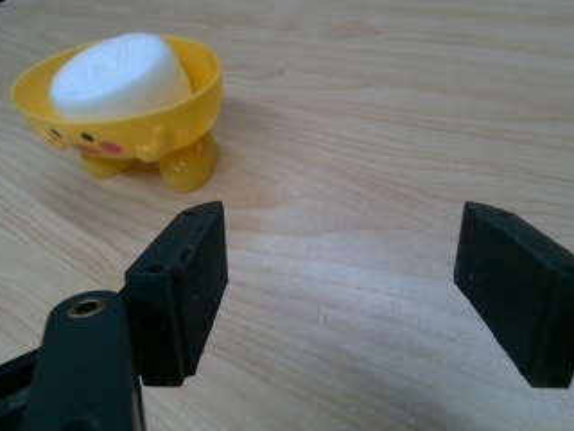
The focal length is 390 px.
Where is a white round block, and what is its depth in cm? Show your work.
Pixel: (117, 76)
Edge pixels: (51, 97), (177, 60)
Apparent span = sqrt((177 - 51)^2 + (97 - 60)^2) = 131 px
Actual span: about 6.1 cm
Distance from the camera = focal length * actual span / apparent span = 390 * 6.1 / 131 = 18.2 cm
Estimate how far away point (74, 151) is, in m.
0.259
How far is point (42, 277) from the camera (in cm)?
19.6
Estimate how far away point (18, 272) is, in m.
0.201
